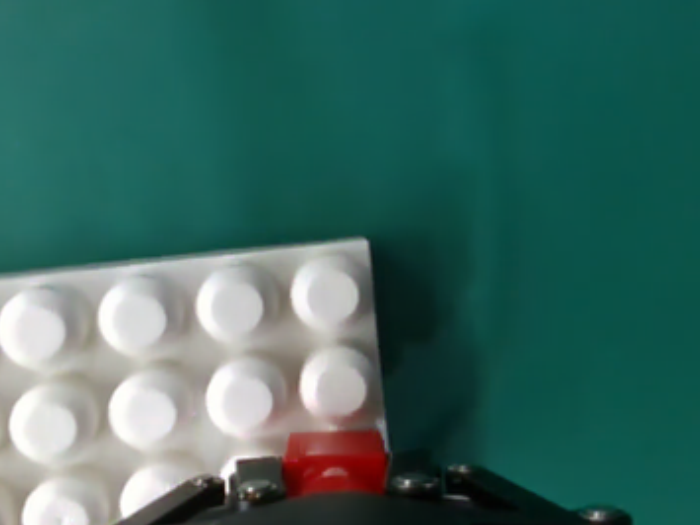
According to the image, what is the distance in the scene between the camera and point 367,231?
328 millimetres

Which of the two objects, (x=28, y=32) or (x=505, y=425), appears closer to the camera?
(x=28, y=32)

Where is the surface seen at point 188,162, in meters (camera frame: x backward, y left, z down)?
(-0.317, 0.058, -0.036)

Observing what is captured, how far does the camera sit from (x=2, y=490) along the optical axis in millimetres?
240

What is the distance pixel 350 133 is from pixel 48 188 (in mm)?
109

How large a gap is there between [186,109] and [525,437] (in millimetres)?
178

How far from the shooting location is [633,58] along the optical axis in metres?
0.328

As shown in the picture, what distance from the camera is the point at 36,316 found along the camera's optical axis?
23.5cm

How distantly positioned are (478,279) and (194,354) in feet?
0.368

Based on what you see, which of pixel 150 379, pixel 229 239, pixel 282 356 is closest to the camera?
pixel 150 379

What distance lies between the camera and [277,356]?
292 millimetres

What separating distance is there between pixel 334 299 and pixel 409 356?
0.066m

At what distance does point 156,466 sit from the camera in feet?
0.823

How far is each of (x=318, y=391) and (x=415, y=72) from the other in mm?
121

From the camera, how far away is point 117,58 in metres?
0.311

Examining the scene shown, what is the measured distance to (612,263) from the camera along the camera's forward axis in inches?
13.39

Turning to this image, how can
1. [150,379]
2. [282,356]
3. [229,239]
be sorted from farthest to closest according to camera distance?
[229,239], [282,356], [150,379]

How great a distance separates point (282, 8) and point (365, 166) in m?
0.063

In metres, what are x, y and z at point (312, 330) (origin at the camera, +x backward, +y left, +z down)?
(-0.290, 0.012, 0.022)

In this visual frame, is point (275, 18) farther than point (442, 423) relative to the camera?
No

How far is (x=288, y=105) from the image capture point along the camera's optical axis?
1.044 ft

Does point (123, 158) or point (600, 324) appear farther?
point (600, 324)

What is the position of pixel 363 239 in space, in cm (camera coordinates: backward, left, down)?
(-30.0, -0.5, -0.8)
